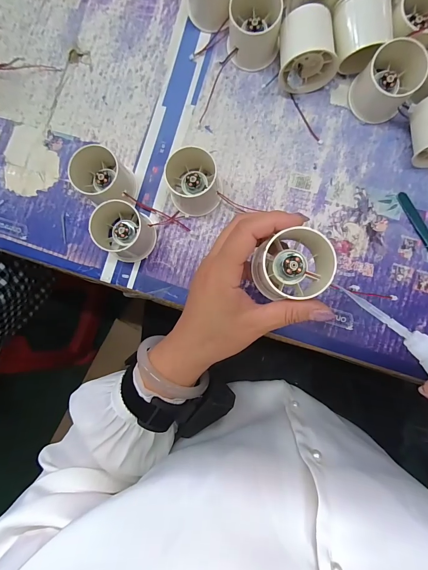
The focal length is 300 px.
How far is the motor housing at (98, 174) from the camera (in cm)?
32.1
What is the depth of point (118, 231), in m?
0.289
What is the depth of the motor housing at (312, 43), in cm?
30.8
